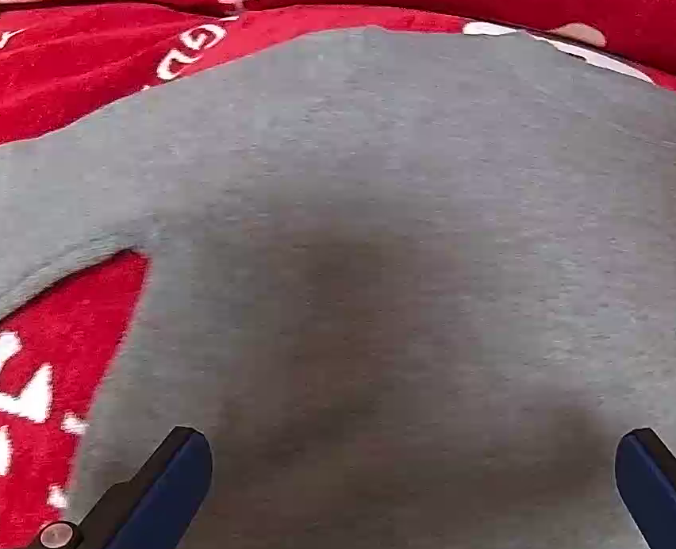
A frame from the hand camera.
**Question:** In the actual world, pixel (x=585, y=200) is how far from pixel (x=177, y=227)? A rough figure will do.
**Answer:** Around 16 cm.

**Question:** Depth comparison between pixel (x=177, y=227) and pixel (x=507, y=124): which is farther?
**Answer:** Pixel (x=507, y=124).

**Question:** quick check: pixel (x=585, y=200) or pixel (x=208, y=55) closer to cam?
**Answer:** Pixel (x=585, y=200).

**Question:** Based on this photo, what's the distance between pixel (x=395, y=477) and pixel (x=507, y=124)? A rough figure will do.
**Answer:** Around 17 cm.

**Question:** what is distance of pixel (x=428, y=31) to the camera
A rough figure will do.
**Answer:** Around 28 cm.

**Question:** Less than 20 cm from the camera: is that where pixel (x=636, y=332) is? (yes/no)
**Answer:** Yes.

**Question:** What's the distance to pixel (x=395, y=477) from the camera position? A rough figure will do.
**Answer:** Around 13 cm.

